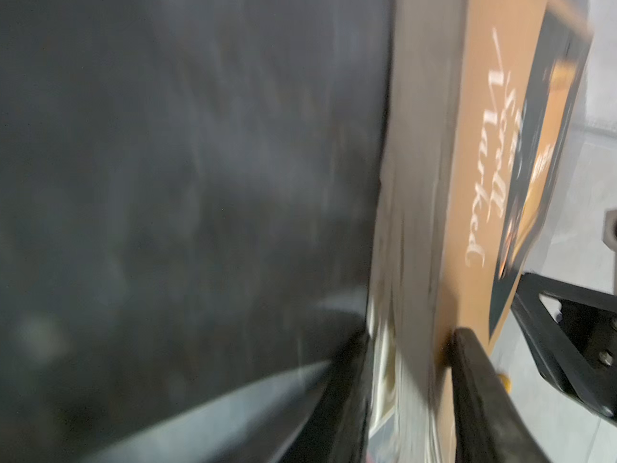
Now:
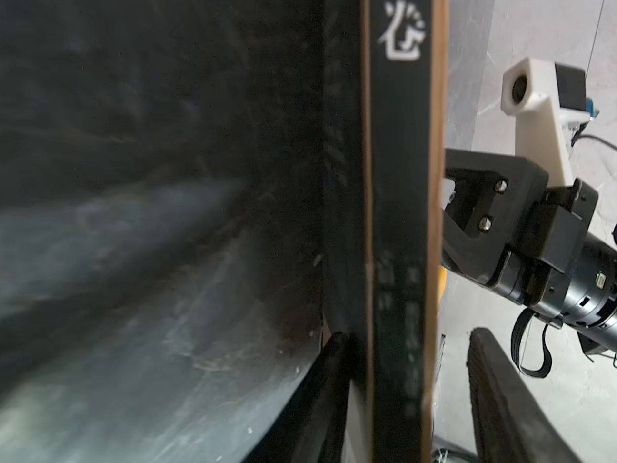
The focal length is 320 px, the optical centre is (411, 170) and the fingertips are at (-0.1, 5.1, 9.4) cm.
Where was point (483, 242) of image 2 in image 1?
[606, 376]
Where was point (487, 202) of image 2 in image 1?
[605, 337]
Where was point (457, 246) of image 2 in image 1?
[581, 373]
